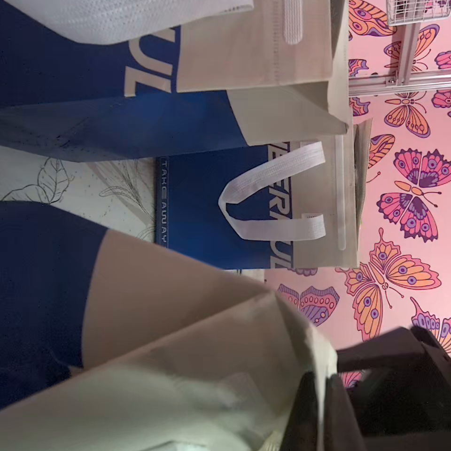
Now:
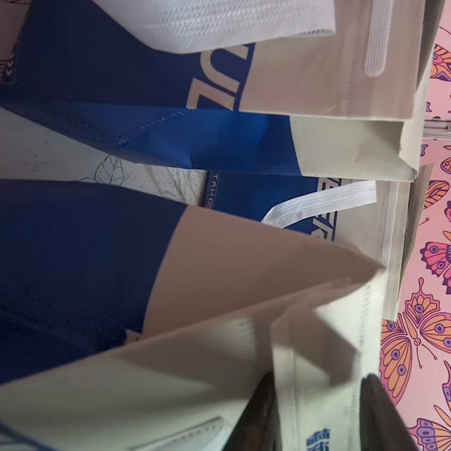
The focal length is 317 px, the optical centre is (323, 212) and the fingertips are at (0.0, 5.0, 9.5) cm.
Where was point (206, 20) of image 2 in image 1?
[129, 8]
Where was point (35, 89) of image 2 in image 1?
out of view
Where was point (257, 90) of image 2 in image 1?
[190, 70]
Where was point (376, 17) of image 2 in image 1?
out of view
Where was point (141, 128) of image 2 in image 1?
[79, 124]
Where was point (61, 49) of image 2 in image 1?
out of view
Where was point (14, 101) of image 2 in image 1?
out of view
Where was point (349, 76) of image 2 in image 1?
[272, 46]
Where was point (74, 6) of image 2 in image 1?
out of view
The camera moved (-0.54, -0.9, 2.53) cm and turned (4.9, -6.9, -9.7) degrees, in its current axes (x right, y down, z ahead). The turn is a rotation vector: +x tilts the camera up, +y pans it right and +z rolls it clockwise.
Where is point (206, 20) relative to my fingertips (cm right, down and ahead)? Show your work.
Same point in image 1: (129, 8)
Lens distortion: small
Without the rotation = (129, 8) rotated by (-4.9, 6.9, 9.7) degrees = (216, 31)
Parallax in y = 31 − 20 = 11 px
Pixels from centre = 31 − 212 = -181 px
Depth = (focal length × move down − pixels from centre × move ahead) / parallax = (317 × (-0.9) − (-181) × 2.53) / 11 = (-285.3 − (-457.93)) / 11 = 172.63 / 11 = 15.7 cm
Right of the camera ≈ -5.7 cm
Down from the camera ≈ -9.0 cm
From the fingertips = (right, down, depth) − fingertips = (-5.7, -9.0, 15.7) − (0.0, 5.0, 9.5) = (-5.7, -14.0, 6.2) cm
Between the fingers? no
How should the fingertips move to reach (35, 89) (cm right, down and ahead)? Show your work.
Same point in image 1: out of view, so can't triangulate
Depth by eye ≈ 20.1 cm
Right of the camera ≈ -18.3 cm
Down from the camera ≈ -7.4 cm
From the fingertips = (right, down, depth) − fingertips = (-18.3, -7.4, 20.1) − (0.0, 5.0, 9.5) = (-18.3, -12.4, 10.6) cm
Between the fingers? no
